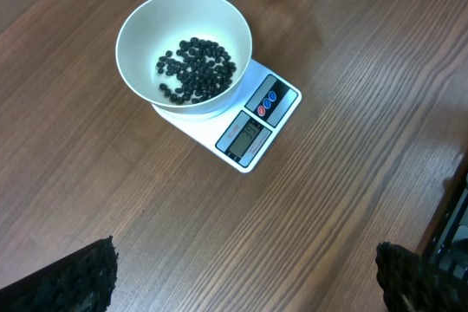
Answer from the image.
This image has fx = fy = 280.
The white scale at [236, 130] — how far ahead of the fingertips along the approach axis? Answer in cm.
30.7
Relative to where the hand is now, is the white scale left or right?
left
